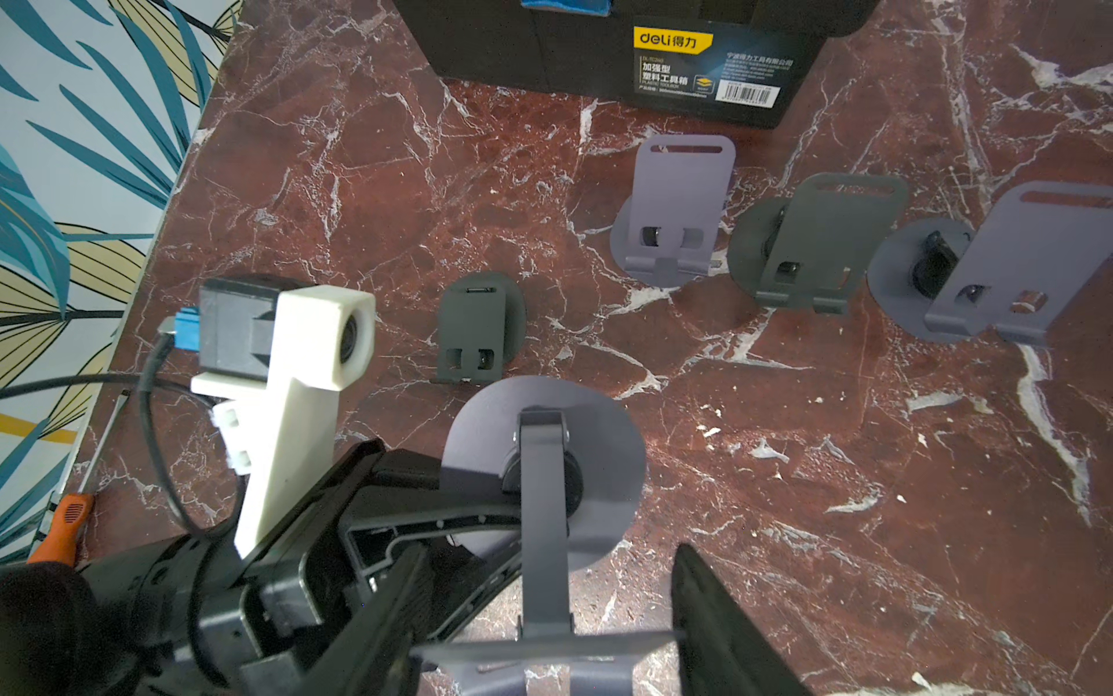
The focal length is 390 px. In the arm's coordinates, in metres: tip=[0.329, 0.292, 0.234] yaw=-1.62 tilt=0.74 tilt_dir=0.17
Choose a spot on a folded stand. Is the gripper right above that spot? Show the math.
Folded stand: at (476, 326)
Where the gripper would land: (602, 487)
Error right in the picture: about -0.100 m
Error up in the picture: about 0.119 m
Picture right, in the arm's axes = (cos(yaw), sin(yaw)) = (cos(-1.62), sin(-1.62)) = (-0.049, -0.999)
Picture up, in the arm's axes = (-sin(yaw), cos(yaw)) = (0.999, -0.049)
Move = error right * picture right + error up * picture up = -0.100 * (-0.049, -0.999) + 0.119 * (0.999, -0.049) = (0.124, 0.094) m
Goal = tip + move = (0.329, 0.292) + (0.124, 0.094) = (0.453, 0.386) m
Length of the move = sqrt(0.124^2 + 0.094^2) = 0.156 m
Lined up (within 0.02 m)? 0.156 >= 0.02, so no
